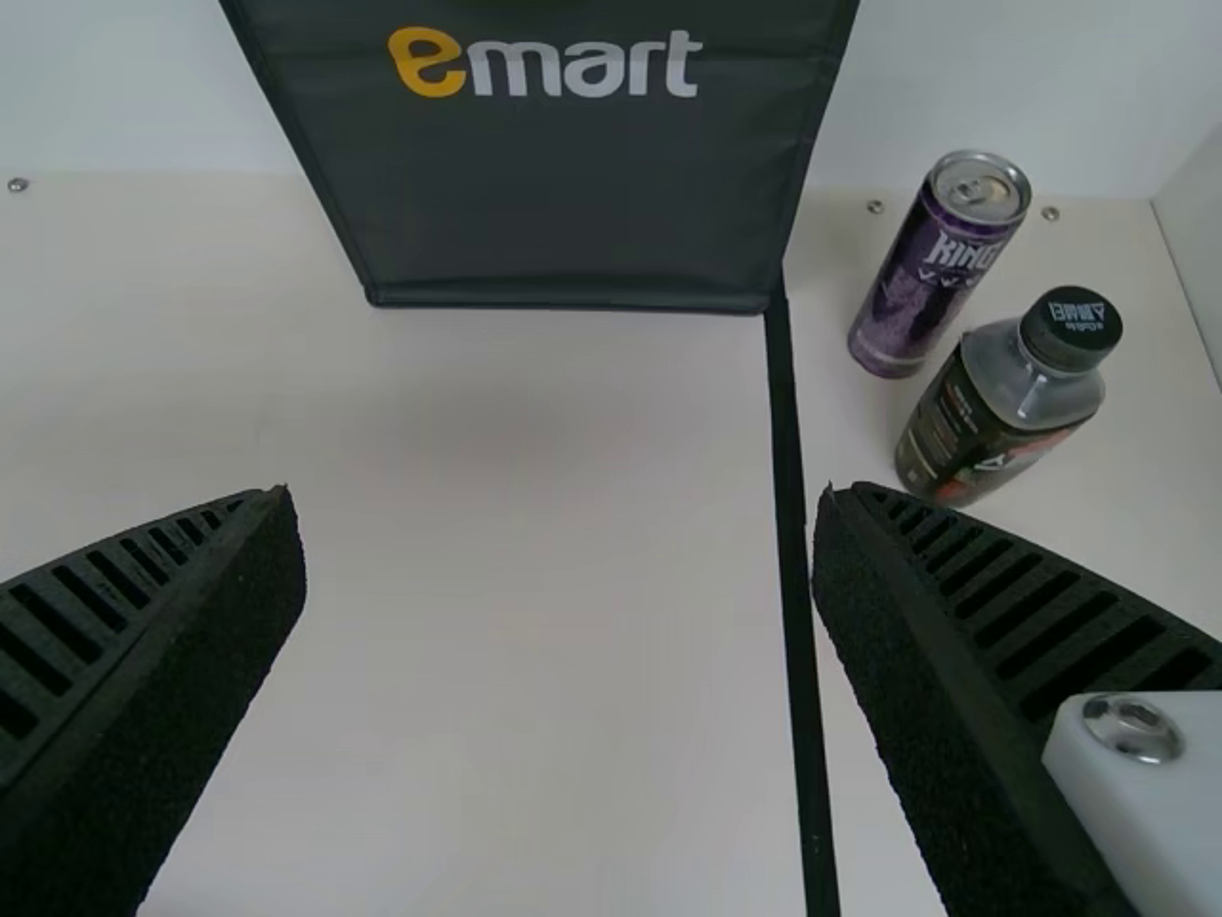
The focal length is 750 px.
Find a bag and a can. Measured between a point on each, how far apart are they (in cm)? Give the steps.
Bag: at (558, 153), depth ~ 42.1 cm
Can: at (974, 199), depth ~ 39.7 cm
Difference across the image ~ 22.6 cm
Depth difference = 42.1 - 39.7 = 2.4 cm
Distance = sqrt(difference across the image**2 + depth difference**2) = sqrt(22.6**2 + 2.4**2) = 22.7 cm
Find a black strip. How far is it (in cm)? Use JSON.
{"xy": [787, 444], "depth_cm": 50.2}
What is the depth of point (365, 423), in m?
0.507
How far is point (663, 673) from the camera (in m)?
0.435
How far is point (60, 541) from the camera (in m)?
0.468
